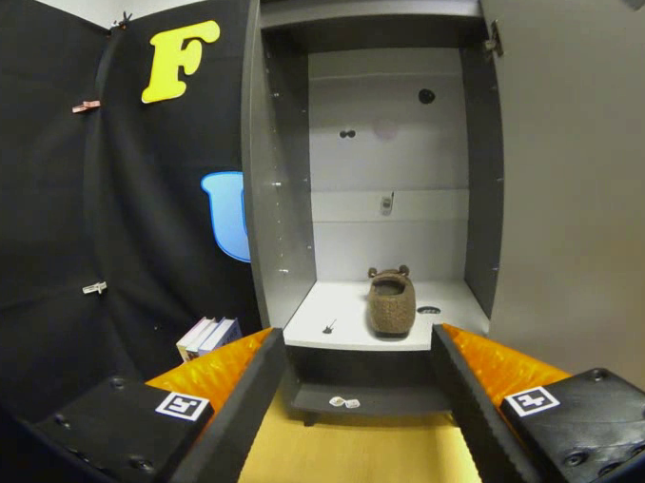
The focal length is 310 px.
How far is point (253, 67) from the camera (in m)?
0.39
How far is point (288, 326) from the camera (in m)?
0.48
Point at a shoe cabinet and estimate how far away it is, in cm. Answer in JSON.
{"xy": [371, 158], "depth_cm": 67.4}
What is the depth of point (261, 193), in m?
0.43
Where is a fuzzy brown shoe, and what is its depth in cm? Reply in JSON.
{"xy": [391, 302], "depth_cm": 44.9}
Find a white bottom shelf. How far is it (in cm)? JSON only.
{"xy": [352, 320], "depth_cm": 49.6}
